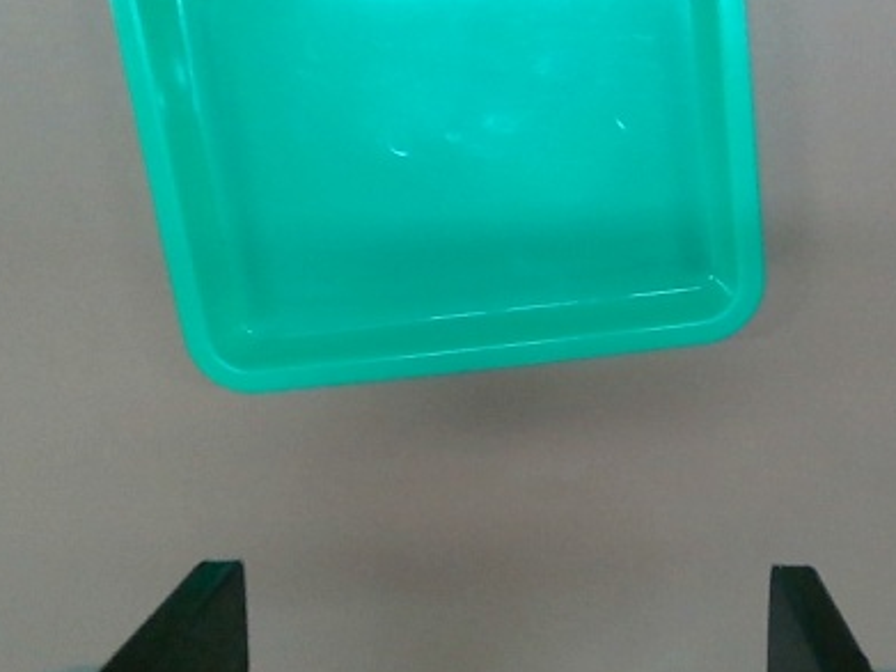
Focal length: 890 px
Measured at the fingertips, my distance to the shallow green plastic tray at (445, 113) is 375 mm.
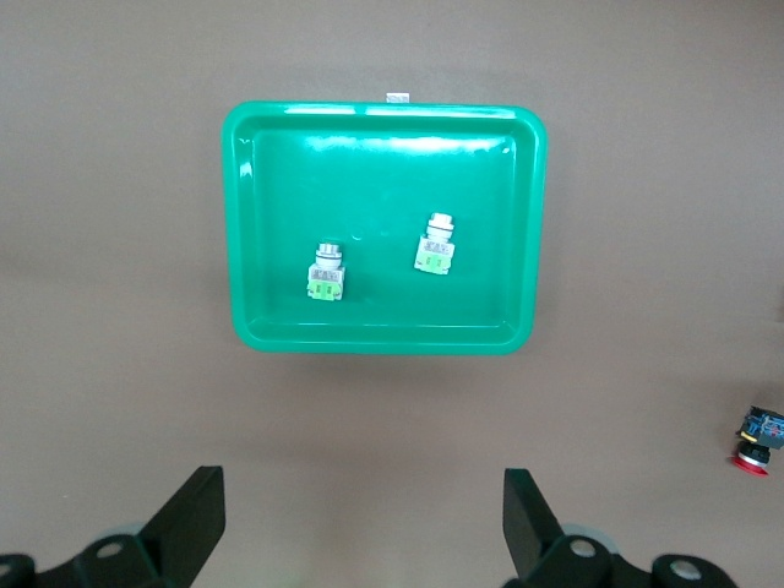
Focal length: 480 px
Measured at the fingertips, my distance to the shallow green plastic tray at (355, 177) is 404 mm.
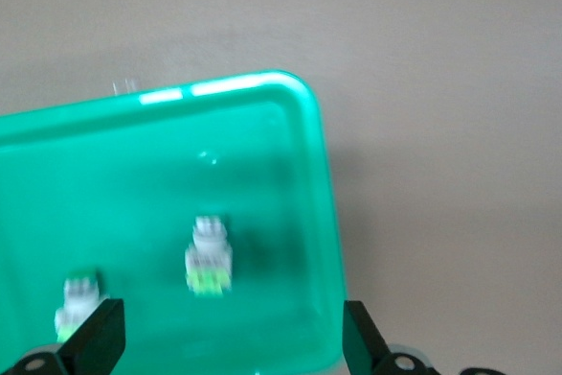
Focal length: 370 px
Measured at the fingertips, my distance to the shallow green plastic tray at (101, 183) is 210 mm.
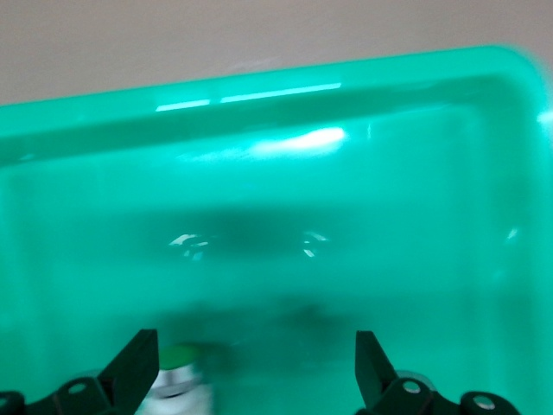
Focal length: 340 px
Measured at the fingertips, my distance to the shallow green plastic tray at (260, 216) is 68 mm.
